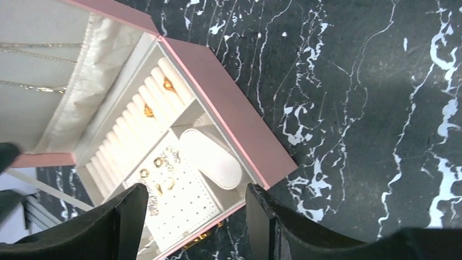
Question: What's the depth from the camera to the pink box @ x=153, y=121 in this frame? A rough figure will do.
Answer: I'd say 30 centimeters.

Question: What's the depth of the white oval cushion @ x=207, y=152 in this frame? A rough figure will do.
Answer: I'd say 25 centimeters.

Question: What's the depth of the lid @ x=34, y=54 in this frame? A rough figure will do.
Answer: I'd say 23 centimeters.

